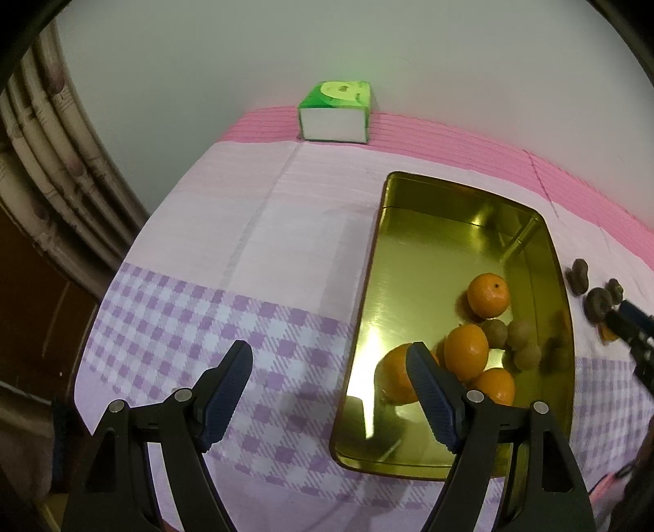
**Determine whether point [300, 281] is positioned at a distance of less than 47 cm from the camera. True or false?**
true

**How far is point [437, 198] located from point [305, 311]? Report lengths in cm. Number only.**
16.6

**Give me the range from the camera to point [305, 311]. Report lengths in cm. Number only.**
19.7

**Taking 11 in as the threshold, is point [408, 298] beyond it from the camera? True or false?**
false

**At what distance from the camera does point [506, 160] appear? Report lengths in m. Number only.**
0.309

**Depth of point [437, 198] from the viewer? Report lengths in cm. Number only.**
22.3

